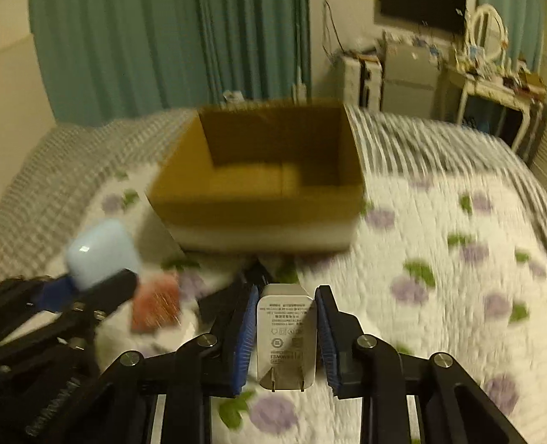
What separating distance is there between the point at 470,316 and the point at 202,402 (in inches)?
11.36

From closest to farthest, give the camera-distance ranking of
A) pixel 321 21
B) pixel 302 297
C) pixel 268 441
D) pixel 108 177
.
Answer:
pixel 302 297 → pixel 268 441 → pixel 108 177 → pixel 321 21

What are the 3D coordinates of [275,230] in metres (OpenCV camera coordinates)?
(0.002, 0.009, 0.263)

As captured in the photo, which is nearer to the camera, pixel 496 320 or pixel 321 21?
pixel 496 320

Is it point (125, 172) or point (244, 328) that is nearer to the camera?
point (244, 328)

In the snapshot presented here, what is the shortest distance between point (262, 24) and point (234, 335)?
2.274 metres

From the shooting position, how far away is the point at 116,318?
10.07 inches

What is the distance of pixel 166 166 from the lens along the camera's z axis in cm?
27.5

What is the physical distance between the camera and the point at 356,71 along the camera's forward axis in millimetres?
1436

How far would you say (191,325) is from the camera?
256mm

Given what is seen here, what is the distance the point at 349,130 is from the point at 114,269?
0.289 meters

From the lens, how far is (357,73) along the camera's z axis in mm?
1446

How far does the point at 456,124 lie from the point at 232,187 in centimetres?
193.7

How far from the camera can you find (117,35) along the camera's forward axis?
0.915 meters

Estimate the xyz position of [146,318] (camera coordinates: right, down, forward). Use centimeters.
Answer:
(-14.2, 10.6, 24.7)

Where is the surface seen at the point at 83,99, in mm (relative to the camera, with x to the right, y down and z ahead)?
(-909, -577, 873)

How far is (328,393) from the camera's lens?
0.201 metres

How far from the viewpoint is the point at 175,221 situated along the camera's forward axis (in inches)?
10.35

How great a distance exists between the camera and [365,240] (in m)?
0.315

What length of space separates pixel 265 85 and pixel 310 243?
7.079 feet

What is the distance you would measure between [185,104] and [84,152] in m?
1.431

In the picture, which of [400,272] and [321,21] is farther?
[321,21]

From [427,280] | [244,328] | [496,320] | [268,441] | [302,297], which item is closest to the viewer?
[244,328]
